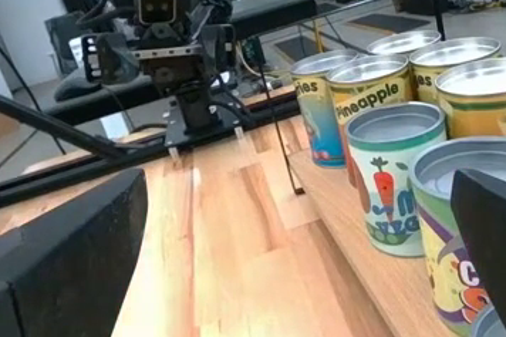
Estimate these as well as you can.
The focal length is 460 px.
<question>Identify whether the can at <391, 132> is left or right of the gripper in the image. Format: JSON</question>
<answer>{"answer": "right"}</answer>
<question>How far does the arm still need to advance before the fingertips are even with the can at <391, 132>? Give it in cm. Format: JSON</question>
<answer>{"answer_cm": 18.4}</answer>
